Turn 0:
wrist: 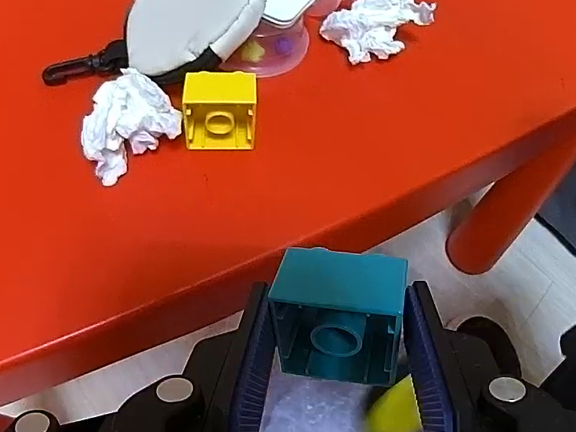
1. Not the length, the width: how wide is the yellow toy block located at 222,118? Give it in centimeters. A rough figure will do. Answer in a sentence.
The width of the yellow toy block located at 222,118 is 3 centimeters.
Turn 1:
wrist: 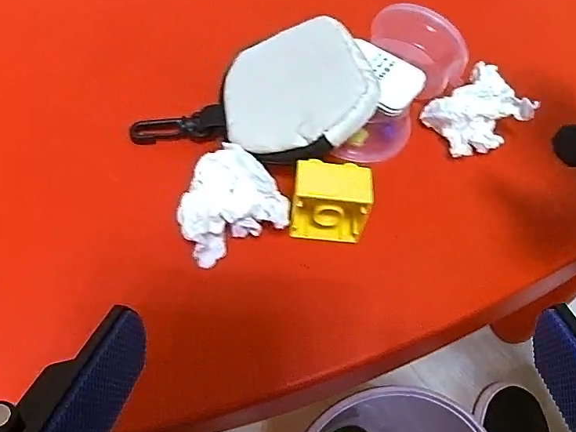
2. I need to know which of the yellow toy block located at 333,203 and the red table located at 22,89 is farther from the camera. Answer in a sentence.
Ranking the yellow toy block located at 333,203 and the red table located at 22,89 by depth, the farther comes out as the red table.
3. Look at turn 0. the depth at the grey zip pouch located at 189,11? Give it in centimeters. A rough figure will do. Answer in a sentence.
Measured from the camera, the grey zip pouch located at 189,11 is 22 centimeters away.
